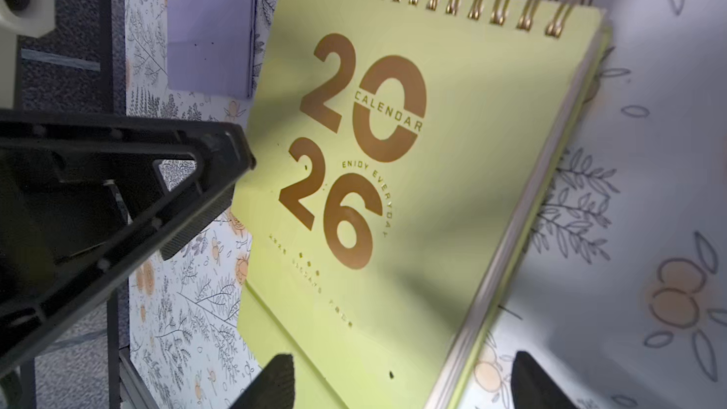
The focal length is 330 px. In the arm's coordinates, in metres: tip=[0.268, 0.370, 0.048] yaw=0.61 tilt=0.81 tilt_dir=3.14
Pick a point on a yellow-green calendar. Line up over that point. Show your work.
Yellow-green calendar: at (426, 74)
Where the gripper would land: (445, 339)
Offset right in the picture ≈ -0.010 m
Offset up in the picture ≈ 0.087 m
Picture right, in the arm's axes = (cos(yaw), sin(yaw)) = (cos(0.61), sin(0.61)) = (0.820, 0.573)
Picture up, in the arm's axes = (-sin(yaw), cos(yaw)) = (-0.573, 0.820)
Move = offset right * picture right + offset up * picture up = -0.010 * (0.820, 0.573) + 0.087 * (-0.573, 0.820) = (-0.058, 0.066) m
Target = tip + move = (0.268, 0.370) + (-0.058, 0.066) = (0.210, 0.436) m
Length of the move = sqrt((-0.058)^2 + 0.066^2) = 0.088 m
Already lined up (within 0.02 m)? 0.088 >= 0.02, so no
